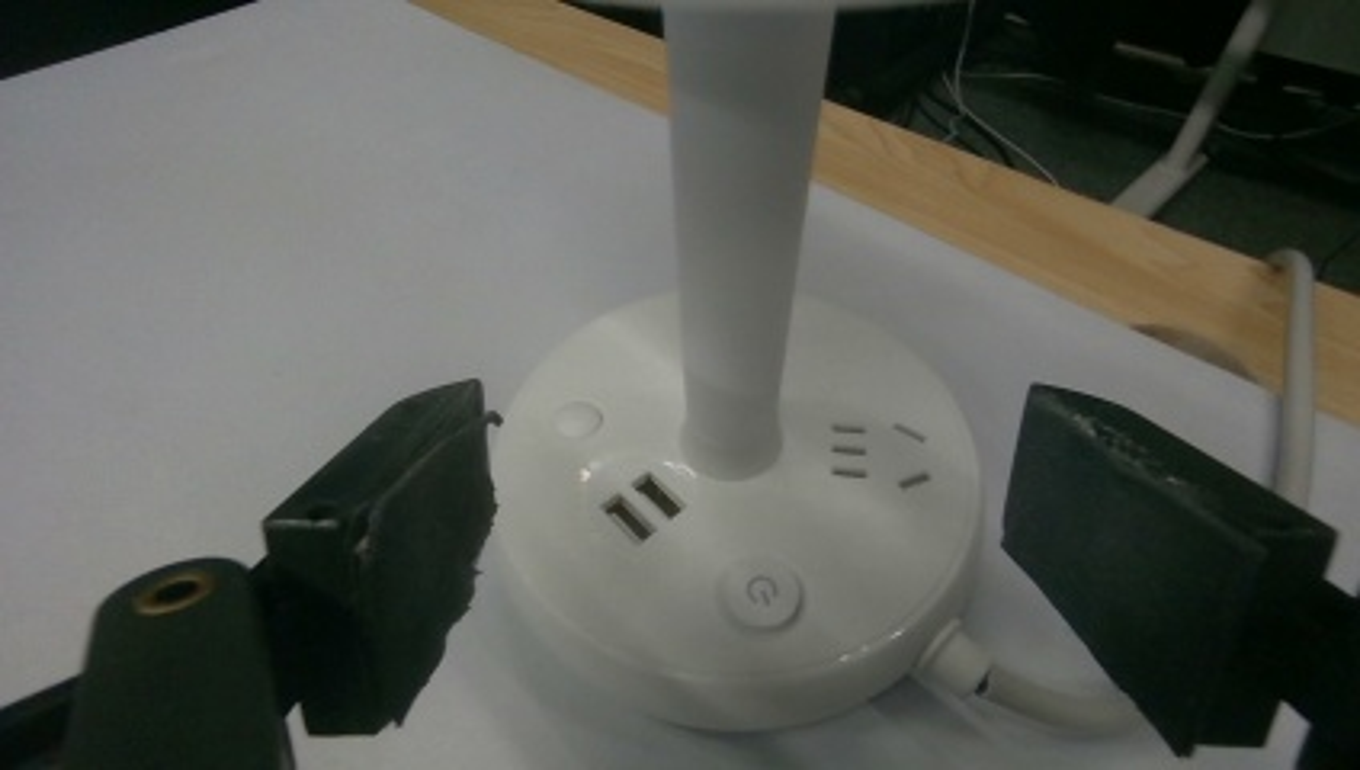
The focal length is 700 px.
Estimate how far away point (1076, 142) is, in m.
1.498
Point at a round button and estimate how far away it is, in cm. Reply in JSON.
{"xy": [758, 585], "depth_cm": 14.1}
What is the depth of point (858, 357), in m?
0.184
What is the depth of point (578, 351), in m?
0.189
